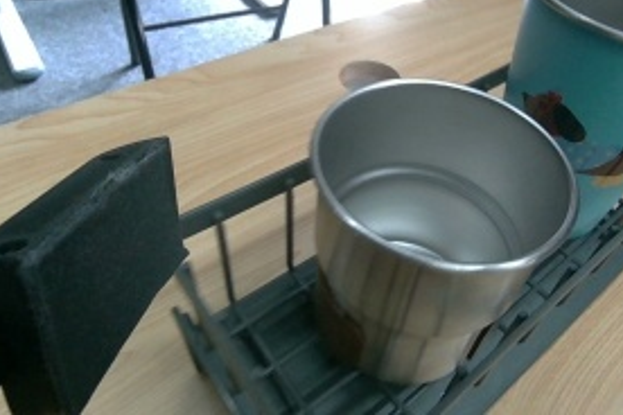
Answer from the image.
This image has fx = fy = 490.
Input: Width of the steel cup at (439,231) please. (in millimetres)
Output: About 60 mm across.
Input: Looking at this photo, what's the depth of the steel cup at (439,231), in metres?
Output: 0.186 m.
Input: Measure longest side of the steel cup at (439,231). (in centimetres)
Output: About 10.4 cm.
